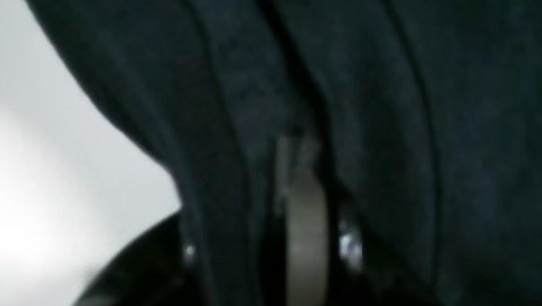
### From the camera, how far is the spot at <42, 116> (cm)? Just the number.
13.1

### Please report the distance between the lens and the spot at <46, 162>. (in cm) Just the number.
13.2

### Estimate depth: the spot at <66, 266>. (in cm) Just the number.
13.3

### Tell me the distance between the camera and the spot at <19, 227>. (in cm) Just the number.
13.2

